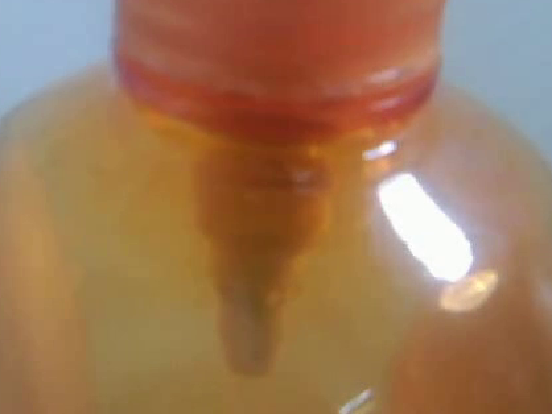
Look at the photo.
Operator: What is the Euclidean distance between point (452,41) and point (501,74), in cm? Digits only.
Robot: 6.0
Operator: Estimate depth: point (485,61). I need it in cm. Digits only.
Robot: 39.7
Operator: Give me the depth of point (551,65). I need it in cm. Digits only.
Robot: 36.7
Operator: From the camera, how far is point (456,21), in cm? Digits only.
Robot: 44.6
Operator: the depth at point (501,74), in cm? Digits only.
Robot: 38.1
